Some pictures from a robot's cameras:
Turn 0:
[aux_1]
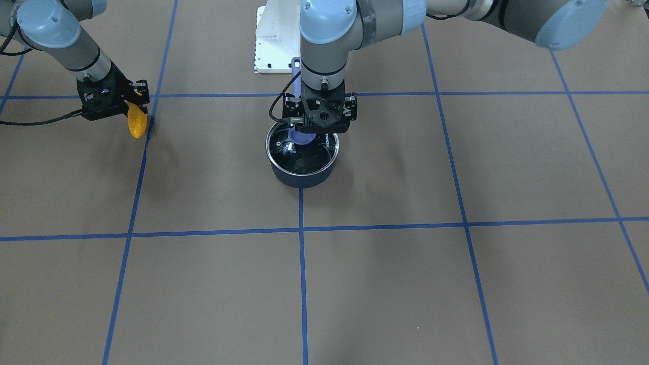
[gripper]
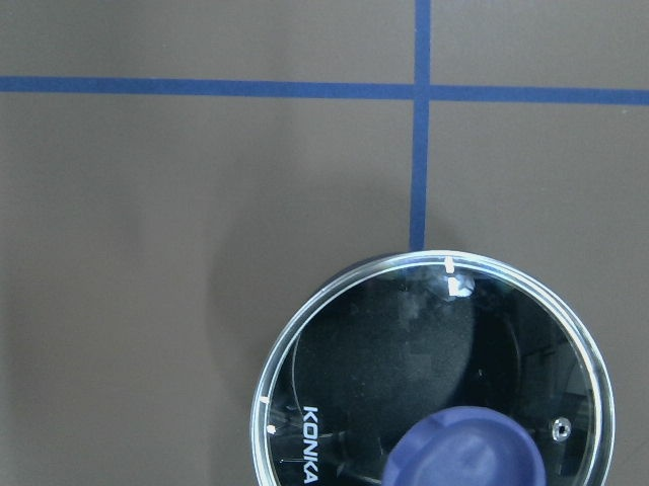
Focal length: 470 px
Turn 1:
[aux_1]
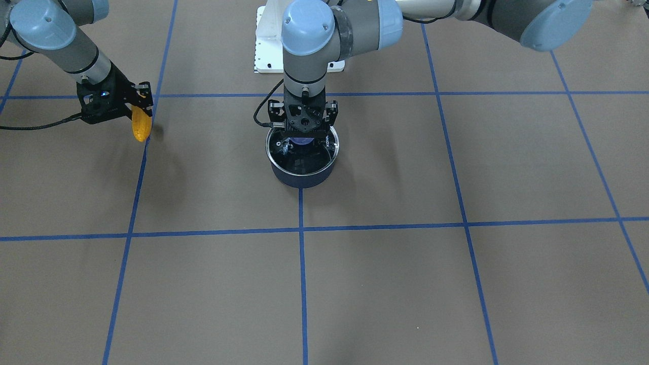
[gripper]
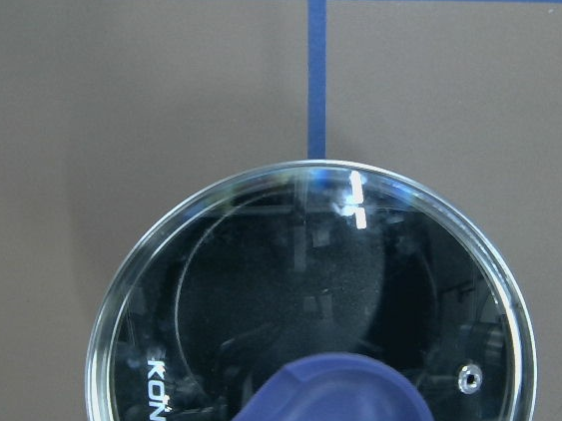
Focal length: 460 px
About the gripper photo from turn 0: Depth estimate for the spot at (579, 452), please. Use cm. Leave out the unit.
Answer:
23.8
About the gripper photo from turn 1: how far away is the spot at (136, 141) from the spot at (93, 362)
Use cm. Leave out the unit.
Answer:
12.1
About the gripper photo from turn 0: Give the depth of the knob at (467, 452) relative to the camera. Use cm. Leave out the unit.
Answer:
18.2
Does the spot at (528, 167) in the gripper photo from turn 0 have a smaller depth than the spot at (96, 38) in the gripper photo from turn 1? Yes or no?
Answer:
No.
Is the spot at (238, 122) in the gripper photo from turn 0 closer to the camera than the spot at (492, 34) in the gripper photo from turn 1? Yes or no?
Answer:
No.
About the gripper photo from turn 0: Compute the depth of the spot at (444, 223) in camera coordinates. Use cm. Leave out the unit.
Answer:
31.0
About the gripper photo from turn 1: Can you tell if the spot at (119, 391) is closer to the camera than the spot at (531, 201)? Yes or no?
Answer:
Yes.
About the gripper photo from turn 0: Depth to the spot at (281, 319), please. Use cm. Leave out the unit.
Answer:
31.3
